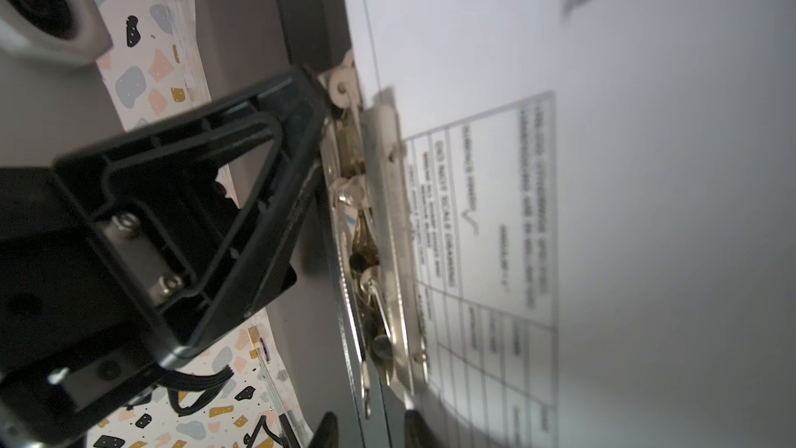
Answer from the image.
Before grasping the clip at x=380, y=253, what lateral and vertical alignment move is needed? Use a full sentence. The lateral and vertical move bringing the gripper in line with the clip at x=380, y=253 is 0.004 m right and 0.052 m up.
